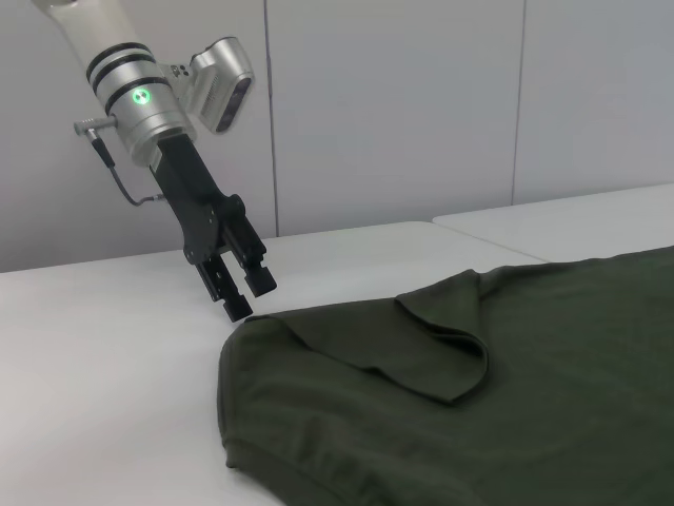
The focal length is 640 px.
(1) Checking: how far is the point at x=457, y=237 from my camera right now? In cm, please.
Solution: 82.5 cm.
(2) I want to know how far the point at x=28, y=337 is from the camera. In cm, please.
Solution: 53.2 cm.
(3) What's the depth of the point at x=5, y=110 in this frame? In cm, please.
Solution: 75.1 cm.
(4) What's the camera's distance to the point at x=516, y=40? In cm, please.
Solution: 96.1 cm.
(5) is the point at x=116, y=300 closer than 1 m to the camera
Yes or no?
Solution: Yes.
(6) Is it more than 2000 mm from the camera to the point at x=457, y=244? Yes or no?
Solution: No.
